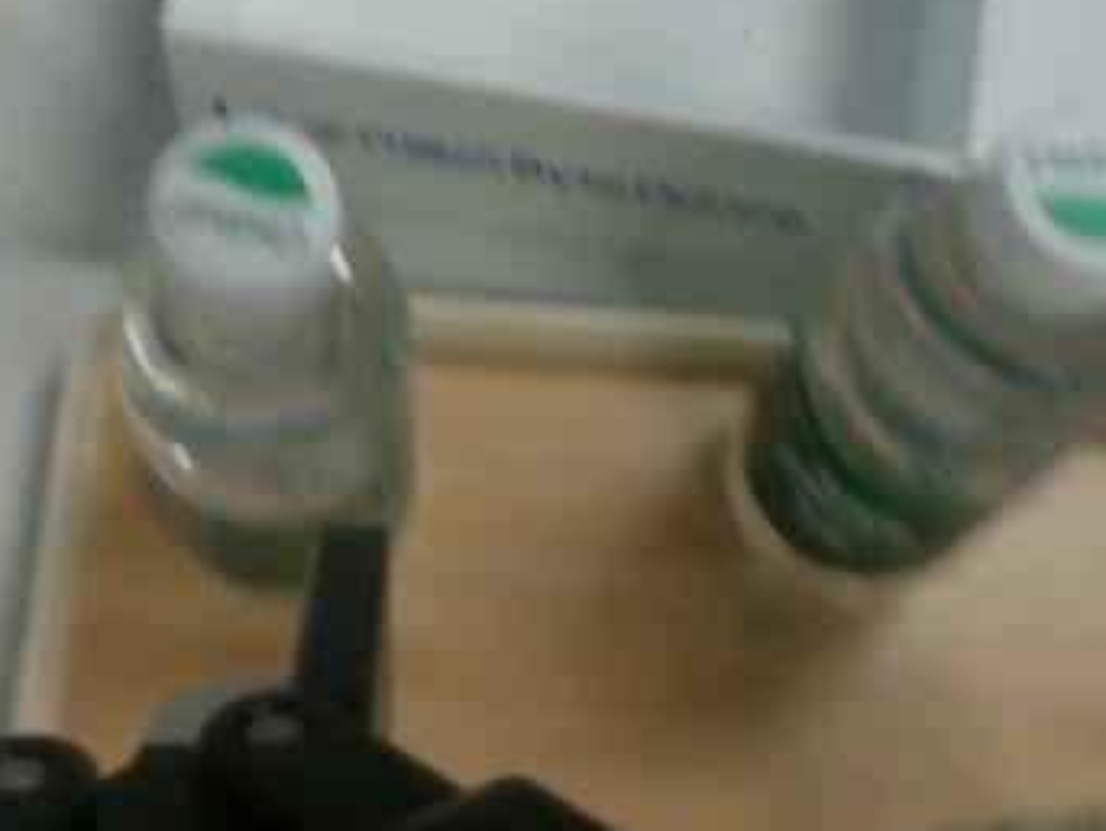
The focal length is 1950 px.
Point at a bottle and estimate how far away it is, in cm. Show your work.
Pixel: (266, 357)
Endpoints: (121, 352), (409, 352)
Size in pixels = 409 − 121 = 288 px
True size ≈ 5.2 cm
Depth = focal length × true size / size in pixels = 1950 × 5.2 / 288 = 35.2 cm
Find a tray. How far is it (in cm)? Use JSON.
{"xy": [596, 641], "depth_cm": 48.4}
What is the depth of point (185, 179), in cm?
32.2
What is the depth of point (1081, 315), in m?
0.340
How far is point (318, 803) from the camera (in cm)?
12.4
